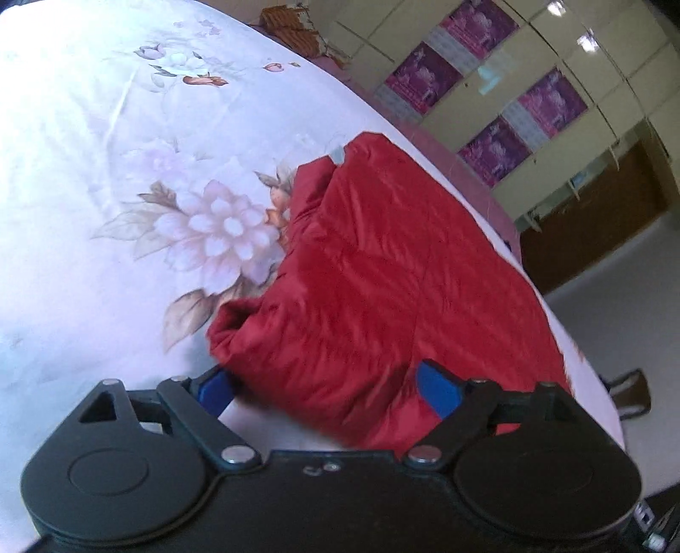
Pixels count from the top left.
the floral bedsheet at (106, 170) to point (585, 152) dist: 2.65 meters
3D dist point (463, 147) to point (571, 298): 2.10 meters
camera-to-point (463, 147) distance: 2.02 meters
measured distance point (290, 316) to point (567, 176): 2.60 meters
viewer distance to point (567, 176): 1.79 meters
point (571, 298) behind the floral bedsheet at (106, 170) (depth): 2.56 meters
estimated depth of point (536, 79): 1.45 meters
